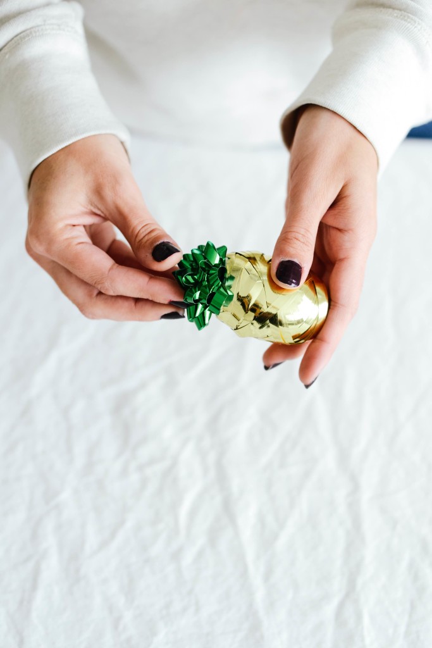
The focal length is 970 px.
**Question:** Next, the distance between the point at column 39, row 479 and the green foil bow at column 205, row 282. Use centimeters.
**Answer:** 23.2 centimetres

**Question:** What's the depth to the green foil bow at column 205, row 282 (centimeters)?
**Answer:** 58.9 centimetres

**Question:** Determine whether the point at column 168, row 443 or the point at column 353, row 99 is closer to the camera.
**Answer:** The point at column 353, row 99

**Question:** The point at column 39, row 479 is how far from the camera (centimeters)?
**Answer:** 72.5 centimetres

